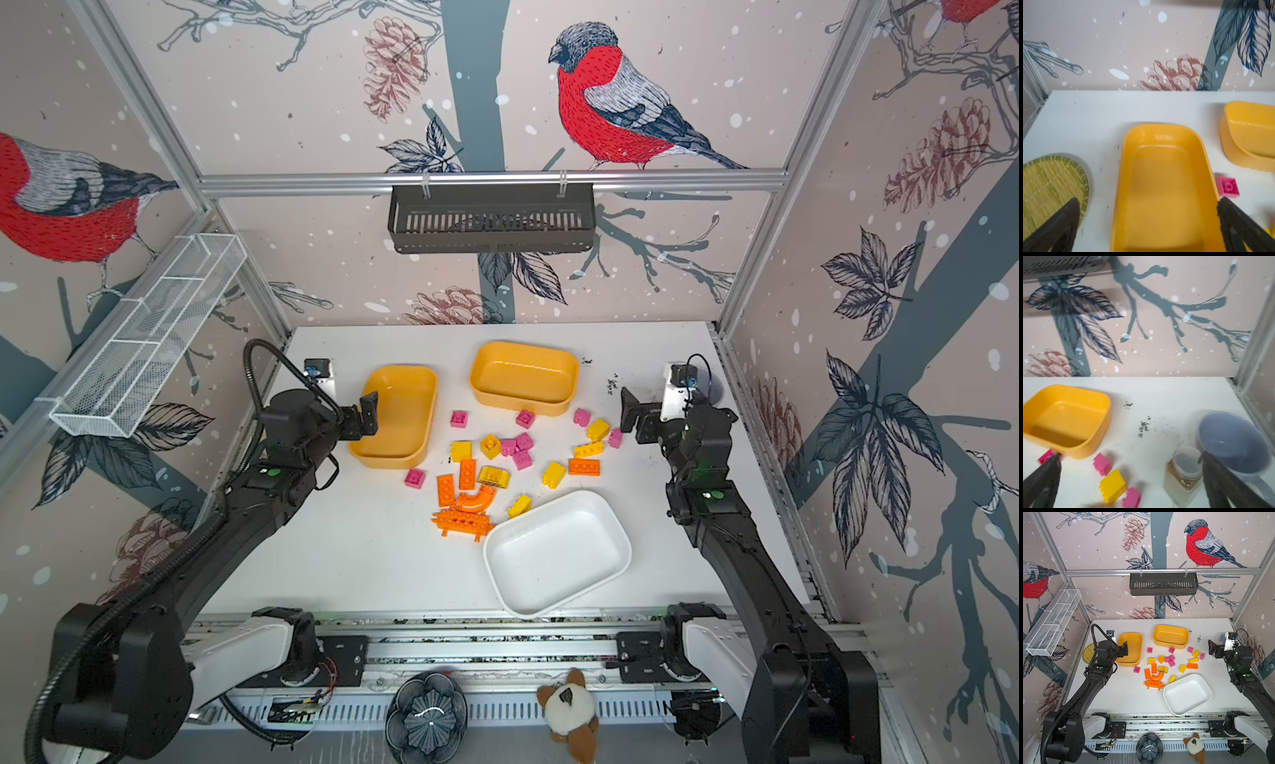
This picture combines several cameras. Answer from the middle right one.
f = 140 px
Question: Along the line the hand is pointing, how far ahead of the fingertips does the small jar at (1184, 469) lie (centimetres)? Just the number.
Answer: 6.0

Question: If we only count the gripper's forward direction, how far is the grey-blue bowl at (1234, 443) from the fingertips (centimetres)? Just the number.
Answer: 14.6

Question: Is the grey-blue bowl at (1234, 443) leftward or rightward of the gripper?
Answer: right

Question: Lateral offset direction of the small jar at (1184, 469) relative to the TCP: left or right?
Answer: right

